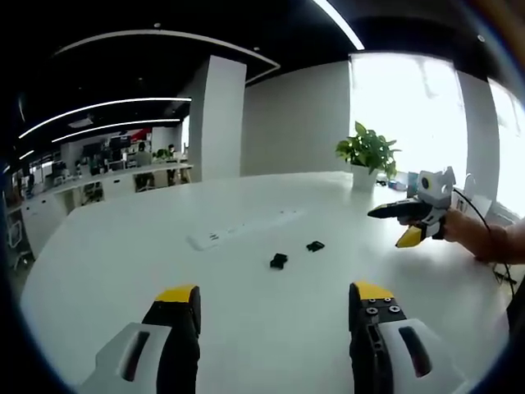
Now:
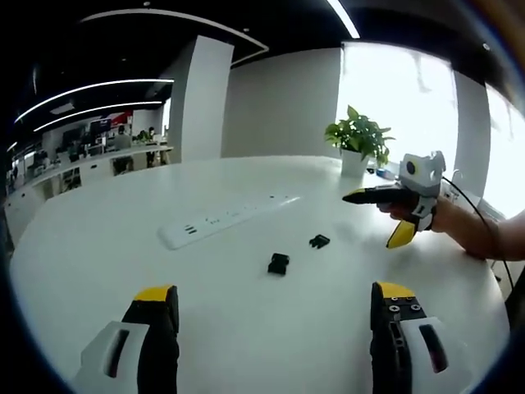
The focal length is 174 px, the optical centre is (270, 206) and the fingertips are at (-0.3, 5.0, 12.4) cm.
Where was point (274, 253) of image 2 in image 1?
[276, 253]
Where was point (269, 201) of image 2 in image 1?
[280, 215]
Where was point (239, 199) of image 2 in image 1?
[255, 213]
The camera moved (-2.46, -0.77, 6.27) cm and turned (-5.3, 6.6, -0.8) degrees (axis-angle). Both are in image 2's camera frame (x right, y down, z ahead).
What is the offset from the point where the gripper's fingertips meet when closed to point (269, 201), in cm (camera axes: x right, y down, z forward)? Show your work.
Same point in image 1: (280, 215)
Lens distortion: small
With the camera's turn undone = (280, 215) rotated by (5.3, -6.6, 0.8) degrees = (260, 199)
Shift in x = 260 - 269 = -9 px, too small to triangulate
Depth by eye ≈ 37.1 cm
Right of the camera = (x - centre x) * depth / focal length = (269 - 270) * 37.1 / 174 = -0.2 cm
Down from the camera = (y - centre y) * depth / focal length = (201 - 206) * 37.1 / 174 = -1.1 cm
From the fingertips = (right, down, depth) - fingertips = (-0.2, -1.1, 37.1) - (-0.3, 5.0, 12.4) = (0.1, -6.1, 24.7) cm
Would closing now pinch that exact spot? no
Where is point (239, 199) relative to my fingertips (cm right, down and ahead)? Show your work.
Same point in image 1: (255, 213)
Lens distortion: small
With the camera's turn undone = (255, 213) rotated by (5.3, -6.6, 0.8) degrees = (234, 197)
Shift in x = 234 - 239 = -5 px, too small to triangulate
Depth by eye ≈ 37.1 cm
Right of the camera = (x - centre x) * depth / focal length = (239 - 270) * 37.1 / 174 = -6.6 cm
Down from the camera = (y - centre y) * depth / focal length = (199 - 206) * 37.1 / 174 = -1.5 cm
From the fingertips = (right, down, depth) - fingertips = (-6.6, -1.5, 37.1) - (-0.3, 5.0, 12.4) = (-6.3, -6.5, 24.7) cm
Would closing now pinch that exact spot? no
